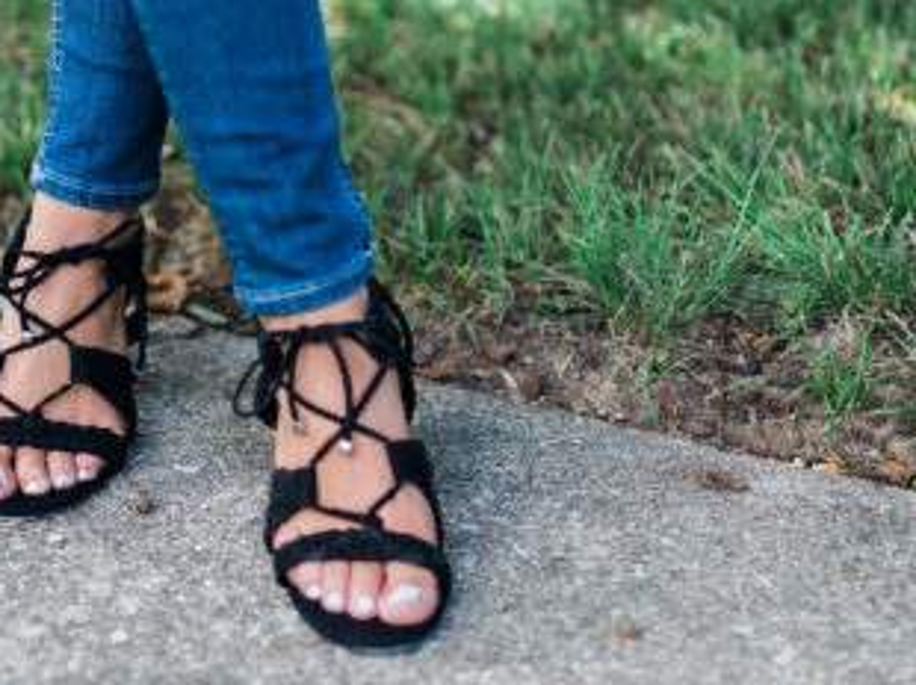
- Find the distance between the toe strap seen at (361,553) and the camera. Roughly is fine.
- ~128 centimetres
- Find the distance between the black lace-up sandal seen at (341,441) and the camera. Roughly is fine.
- ~133 centimetres
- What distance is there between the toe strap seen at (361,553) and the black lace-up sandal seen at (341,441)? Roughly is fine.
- ~8 centimetres
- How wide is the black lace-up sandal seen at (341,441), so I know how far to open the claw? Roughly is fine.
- ~8 centimetres
